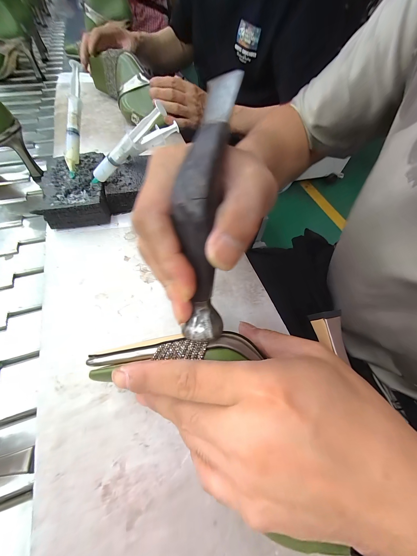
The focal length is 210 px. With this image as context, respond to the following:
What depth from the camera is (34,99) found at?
2.004 feet

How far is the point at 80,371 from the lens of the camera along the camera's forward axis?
0.196 meters

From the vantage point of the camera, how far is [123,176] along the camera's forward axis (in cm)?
30.2

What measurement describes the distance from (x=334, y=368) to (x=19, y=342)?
1.117 feet

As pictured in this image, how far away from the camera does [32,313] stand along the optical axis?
276 mm

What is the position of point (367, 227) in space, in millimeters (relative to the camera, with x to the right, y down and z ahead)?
(150, -47, 193)

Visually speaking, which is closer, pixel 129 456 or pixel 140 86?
pixel 129 456

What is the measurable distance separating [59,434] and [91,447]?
0.029m

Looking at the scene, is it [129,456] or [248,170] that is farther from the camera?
[129,456]

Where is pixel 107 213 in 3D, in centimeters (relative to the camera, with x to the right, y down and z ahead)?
(-13.8, -8.9, 28.0)

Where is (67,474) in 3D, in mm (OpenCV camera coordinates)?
(-109, 152, 159)

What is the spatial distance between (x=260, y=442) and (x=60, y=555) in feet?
0.559

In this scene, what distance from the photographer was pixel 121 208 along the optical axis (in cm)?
29.7

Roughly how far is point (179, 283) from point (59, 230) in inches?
10.19

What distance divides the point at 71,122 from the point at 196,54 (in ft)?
2.064

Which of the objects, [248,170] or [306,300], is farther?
[306,300]

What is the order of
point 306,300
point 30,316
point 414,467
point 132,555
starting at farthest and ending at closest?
point 306,300 > point 30,316 > point 132,555 > point 414,467

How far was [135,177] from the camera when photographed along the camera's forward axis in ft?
0.986

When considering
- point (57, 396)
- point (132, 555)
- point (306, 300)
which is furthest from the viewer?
point (306, 300)

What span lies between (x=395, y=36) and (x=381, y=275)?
0.689 feet

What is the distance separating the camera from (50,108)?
1.894 feet

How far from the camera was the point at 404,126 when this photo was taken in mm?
169

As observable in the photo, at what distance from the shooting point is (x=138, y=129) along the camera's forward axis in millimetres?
230
